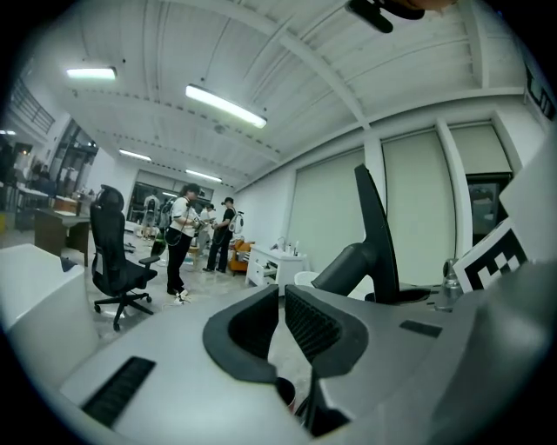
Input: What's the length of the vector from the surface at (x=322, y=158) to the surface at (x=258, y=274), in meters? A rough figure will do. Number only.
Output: 2.3
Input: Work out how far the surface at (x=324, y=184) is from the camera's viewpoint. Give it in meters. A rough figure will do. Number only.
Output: 2.2
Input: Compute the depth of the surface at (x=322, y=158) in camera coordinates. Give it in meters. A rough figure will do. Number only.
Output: 2.3
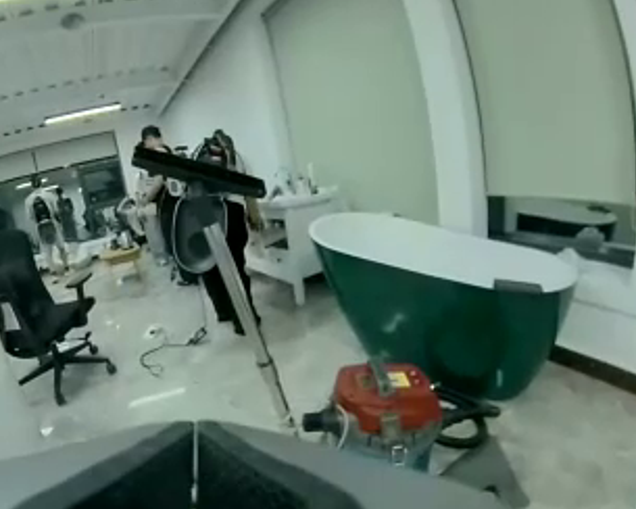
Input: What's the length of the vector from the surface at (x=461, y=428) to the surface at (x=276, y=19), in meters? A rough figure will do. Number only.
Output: 3.3
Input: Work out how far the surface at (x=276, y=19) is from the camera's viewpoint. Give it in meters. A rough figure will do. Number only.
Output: 2.6
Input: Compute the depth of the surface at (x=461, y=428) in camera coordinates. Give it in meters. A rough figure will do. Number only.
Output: 1.2
